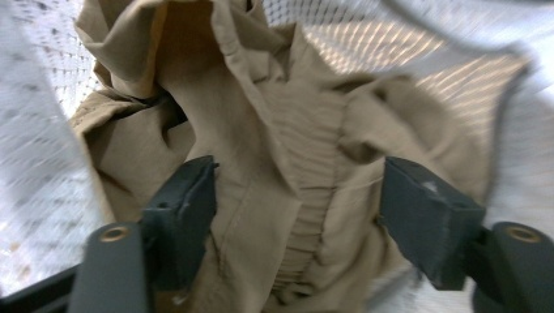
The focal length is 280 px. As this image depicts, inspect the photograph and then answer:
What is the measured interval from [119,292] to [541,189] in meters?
0.214

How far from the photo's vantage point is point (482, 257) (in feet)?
0.198

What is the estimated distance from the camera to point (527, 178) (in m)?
0.169

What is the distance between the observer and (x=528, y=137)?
18.4 cm

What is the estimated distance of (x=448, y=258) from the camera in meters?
0.065

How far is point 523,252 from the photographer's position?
0.186 feet

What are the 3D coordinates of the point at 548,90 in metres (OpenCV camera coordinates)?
(0.193, -0.047, 0.200)

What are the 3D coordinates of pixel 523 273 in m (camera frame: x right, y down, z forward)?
(0.046, 0.022, 0.053)

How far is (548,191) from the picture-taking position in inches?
6.33

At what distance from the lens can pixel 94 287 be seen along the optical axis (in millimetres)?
49

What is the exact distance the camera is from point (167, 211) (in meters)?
0.066
